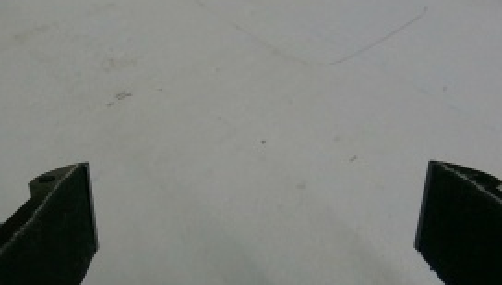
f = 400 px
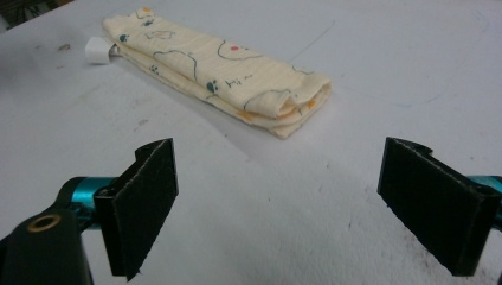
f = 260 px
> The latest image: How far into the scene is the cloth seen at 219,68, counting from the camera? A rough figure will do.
0.22 m
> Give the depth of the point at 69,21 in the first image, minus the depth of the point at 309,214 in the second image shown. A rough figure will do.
0.12 m
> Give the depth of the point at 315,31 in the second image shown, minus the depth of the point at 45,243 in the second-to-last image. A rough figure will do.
0.22 m
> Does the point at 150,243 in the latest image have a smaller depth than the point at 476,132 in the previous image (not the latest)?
yes
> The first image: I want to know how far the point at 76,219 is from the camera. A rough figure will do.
0.09 m
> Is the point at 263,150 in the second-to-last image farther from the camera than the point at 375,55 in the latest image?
no
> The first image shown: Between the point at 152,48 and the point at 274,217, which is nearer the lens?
the point at 274,217
